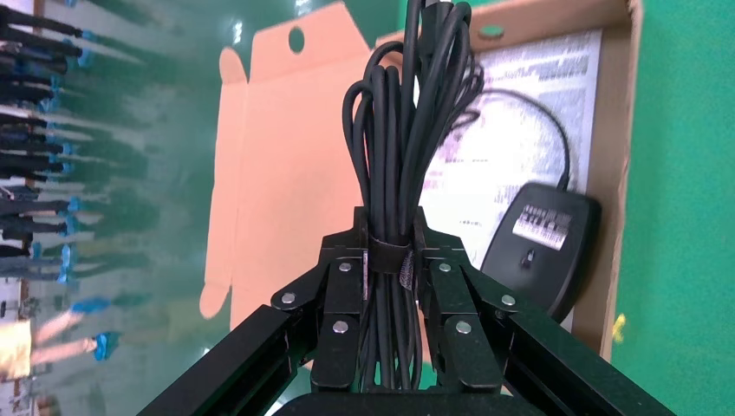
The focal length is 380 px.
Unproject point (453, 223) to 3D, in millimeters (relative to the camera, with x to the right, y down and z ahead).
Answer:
(66, 8, 290)

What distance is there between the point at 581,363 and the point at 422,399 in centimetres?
4.1

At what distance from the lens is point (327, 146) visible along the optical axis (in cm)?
38.4

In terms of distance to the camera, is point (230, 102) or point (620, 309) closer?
point (620, 309)

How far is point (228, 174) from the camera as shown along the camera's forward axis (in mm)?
510

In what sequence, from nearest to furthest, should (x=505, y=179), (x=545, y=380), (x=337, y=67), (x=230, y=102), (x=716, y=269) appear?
(x=545, y=380) → (x=716, y=269) → (x=505, y=179) → (x=337, y=67) → (x=230, y=102)

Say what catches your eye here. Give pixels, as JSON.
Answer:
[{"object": "cable", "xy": [400, 130]}]

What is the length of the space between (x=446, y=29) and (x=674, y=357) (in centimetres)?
21.7

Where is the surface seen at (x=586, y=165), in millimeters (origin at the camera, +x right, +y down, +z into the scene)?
(135, -29, 232)

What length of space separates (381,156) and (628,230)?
0.17 meters

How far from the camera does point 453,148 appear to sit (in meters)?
0.29

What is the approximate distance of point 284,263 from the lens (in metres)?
0.42

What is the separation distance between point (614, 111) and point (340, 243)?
19.0 centimetres

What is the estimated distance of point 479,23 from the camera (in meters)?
0.26

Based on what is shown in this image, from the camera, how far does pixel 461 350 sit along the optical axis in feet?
0.29

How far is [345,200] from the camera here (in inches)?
14.47

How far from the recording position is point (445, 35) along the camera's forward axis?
12.5 cm

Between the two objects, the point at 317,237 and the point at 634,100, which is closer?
the point at 634,100
